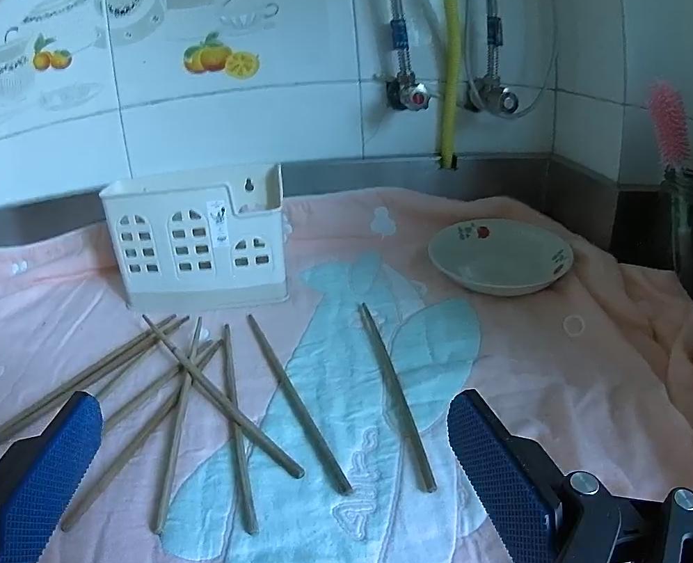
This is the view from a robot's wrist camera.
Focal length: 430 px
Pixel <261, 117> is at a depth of 53.8cm.
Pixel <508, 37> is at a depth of 53.5cm.
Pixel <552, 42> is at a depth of 54.4cm.
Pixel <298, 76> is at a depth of 52.0cm.
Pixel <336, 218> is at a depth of 58.3cm.
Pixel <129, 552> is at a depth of 20.3cm.
